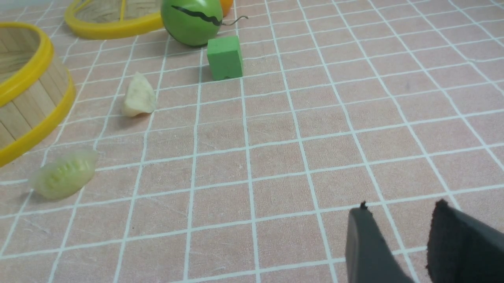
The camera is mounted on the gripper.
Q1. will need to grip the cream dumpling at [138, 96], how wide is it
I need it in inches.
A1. 1.3 inches

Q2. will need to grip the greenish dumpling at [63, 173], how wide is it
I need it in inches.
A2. 1.3 inches

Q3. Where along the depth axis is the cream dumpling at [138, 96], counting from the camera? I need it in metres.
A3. 0.379 metres

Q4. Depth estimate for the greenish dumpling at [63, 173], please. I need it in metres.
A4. 0.303 metres

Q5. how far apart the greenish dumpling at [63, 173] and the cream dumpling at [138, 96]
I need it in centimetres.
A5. 11.4 centimetres

